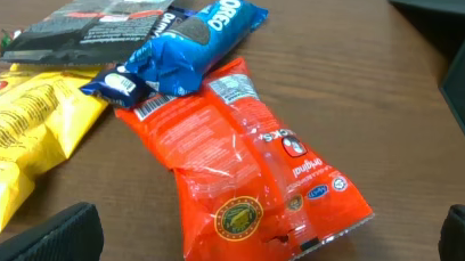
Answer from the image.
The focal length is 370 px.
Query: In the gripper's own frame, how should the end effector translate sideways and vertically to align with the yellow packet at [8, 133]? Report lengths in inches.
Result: left 6, then down 2
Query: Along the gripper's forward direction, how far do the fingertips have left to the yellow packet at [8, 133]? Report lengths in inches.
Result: 4
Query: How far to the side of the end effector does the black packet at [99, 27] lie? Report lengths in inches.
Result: left 5
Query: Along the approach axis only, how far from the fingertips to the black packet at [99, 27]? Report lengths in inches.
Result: 9
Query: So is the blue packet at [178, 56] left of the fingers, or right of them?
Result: left
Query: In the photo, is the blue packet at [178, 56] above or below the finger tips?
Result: above
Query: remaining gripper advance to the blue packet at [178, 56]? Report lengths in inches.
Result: 7
